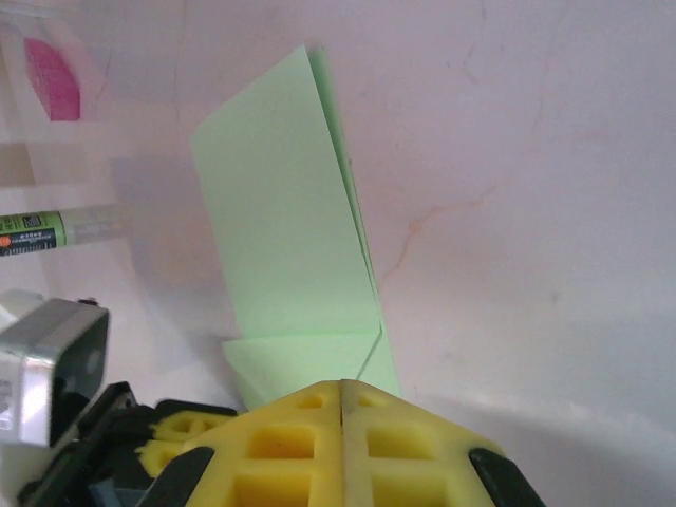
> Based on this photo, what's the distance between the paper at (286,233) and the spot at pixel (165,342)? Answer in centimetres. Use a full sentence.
Measured in 3D, the distance from the paper at (286,233) to the spot at pixel (165,342) is 19.7 cm.
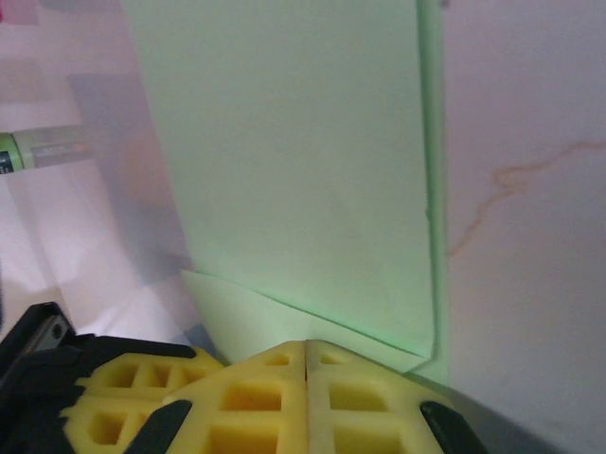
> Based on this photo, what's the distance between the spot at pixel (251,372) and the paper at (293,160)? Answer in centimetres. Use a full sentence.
Measured in 3D, the distance from the spot at pixel (251,372) to the paper at (293,160) is 4.7 cm.
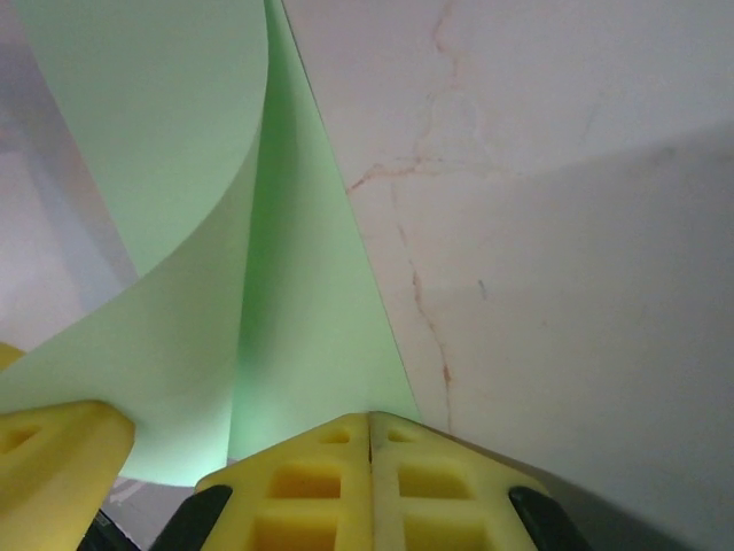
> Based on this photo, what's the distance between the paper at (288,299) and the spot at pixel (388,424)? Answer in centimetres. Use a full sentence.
Measured in 3D, the distance from the paper at (288,299) to the spot at pixel (388,424) is 3.3 cm.
